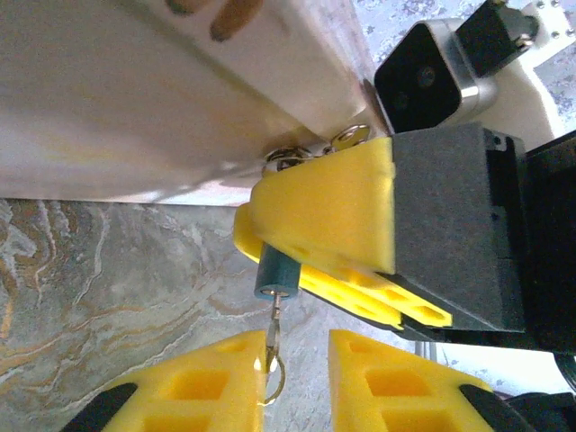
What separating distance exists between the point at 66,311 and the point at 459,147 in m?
0.108

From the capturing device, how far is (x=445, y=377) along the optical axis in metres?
0.066

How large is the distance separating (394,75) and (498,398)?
0.137 meters

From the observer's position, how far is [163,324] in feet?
0.397

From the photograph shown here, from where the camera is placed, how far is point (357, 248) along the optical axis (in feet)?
0.253

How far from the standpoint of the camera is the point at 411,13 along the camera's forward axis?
578mm

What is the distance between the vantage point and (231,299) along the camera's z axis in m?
0.159

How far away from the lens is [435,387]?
6.3 cm

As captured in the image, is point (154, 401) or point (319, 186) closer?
point (154, 401)

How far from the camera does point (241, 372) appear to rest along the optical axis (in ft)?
0.226

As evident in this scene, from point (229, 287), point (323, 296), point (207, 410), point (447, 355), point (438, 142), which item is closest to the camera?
point (207, 410)

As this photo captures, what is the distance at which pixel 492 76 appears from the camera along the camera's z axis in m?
0.135

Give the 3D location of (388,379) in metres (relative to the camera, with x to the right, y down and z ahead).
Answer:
(0.020, 0.033, 0.072)

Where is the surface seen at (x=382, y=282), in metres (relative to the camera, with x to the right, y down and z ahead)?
(0.020, 0.015, 0.079)

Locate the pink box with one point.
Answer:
(162, 90)

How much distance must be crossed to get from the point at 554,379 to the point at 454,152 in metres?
0.772

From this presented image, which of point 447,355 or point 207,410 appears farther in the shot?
point 447,355
